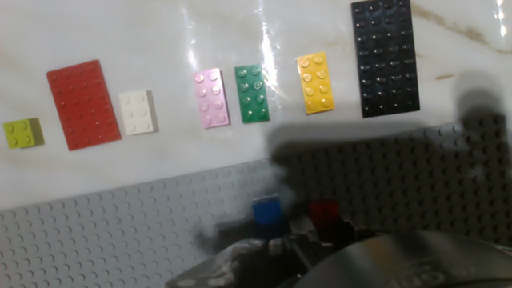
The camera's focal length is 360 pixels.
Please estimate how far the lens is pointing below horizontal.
83°.

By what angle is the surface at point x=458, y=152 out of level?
3°.

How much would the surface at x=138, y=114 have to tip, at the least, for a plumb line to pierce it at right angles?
4°.

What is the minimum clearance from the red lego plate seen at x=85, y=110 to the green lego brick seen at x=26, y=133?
1.2 cm.

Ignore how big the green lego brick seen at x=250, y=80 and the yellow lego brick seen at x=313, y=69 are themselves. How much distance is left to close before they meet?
2.0 cm.

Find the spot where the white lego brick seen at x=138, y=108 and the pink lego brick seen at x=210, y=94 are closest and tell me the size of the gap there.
2.5 cm.

